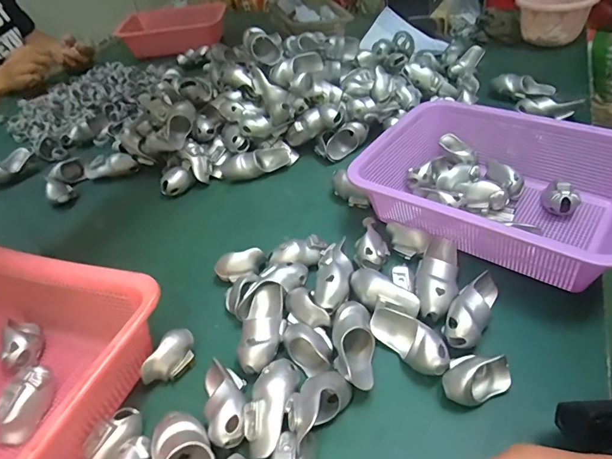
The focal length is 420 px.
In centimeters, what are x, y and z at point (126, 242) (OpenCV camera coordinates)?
(-24.3, 1.7, 59.9)

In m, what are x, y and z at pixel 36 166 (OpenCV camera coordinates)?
(-0.451, -0.106, 0.751)

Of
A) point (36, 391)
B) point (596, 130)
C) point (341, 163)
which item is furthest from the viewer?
point (341, 163)

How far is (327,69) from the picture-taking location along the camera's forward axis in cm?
66.4

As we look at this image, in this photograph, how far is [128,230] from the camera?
0.61 metres

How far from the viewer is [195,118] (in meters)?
0.65

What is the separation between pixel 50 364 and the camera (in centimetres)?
45.0

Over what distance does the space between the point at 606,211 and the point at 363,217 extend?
29.1cm

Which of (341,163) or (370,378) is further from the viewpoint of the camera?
(341,163)

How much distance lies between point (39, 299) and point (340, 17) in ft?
2.79

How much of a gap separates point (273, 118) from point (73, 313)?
35.7cm

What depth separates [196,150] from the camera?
638 mm

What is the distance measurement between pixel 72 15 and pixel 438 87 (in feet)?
6.43

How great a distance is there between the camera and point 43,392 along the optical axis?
0.41 metres

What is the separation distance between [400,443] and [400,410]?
0.083ft

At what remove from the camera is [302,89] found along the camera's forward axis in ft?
2.01

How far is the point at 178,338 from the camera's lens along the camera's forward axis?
41.8 centimetres

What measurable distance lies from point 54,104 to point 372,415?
2.727 ft

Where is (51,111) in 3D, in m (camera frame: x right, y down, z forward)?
(-0.480, -0.224, 0.843)

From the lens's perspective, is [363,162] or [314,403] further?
[363,162]

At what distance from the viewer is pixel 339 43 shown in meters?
0.68

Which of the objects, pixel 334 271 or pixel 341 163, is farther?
pixel 341 163

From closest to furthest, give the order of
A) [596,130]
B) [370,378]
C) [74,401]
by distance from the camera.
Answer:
[74,401], [370,378], [596,130]
